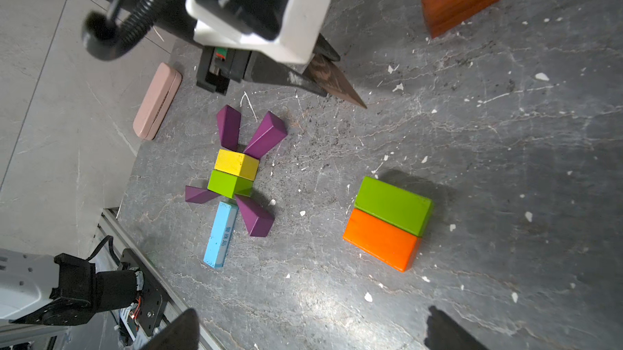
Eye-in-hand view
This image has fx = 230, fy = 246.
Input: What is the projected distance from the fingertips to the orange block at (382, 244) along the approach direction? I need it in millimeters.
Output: 98 millimeters
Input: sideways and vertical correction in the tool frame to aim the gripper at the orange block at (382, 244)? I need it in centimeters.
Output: Right 5.5 centimeters and down 4.3 centimeters
